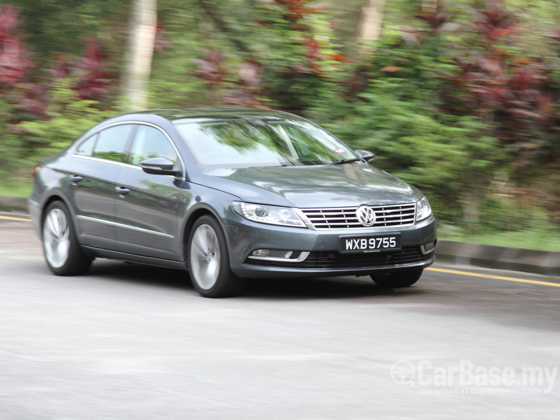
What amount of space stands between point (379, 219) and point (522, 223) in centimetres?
909

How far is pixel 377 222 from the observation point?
1715cm

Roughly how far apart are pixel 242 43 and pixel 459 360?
25098mm

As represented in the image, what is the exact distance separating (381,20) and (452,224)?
24.6 m

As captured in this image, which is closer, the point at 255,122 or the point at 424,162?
the point at 255,122

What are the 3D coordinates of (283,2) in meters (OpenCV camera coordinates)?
(0.06, -3.28, 33.84)

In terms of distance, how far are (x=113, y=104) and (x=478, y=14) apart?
461 inches

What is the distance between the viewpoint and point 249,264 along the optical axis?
17.0m

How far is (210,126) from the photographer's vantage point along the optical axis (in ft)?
64.0

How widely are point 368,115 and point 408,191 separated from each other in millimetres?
10371

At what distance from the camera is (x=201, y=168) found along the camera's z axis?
18175 mm

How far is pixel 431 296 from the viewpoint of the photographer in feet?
58.5

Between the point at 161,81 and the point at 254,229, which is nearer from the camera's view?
the point at 254,229

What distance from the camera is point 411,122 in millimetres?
27009

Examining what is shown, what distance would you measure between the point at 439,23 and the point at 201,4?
11.8 metres

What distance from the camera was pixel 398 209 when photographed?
17.5 m

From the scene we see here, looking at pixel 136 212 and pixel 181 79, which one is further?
pixel 181 79

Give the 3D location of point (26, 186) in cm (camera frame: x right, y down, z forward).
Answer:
(-420, -39, 3545)

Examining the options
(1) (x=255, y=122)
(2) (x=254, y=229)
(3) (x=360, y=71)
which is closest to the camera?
(2) (x=254, y=229)

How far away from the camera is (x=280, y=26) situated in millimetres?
33844

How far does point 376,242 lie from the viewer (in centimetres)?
1704

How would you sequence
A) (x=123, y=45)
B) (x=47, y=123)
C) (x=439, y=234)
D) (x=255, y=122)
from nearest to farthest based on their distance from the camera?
1. (x=255, y=122)
2. (x=439, y=234)
3. (x=47, y=123)
4. (x=123, y=45)

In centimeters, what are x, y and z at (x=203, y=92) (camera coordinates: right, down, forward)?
(-126, -193, 3501)
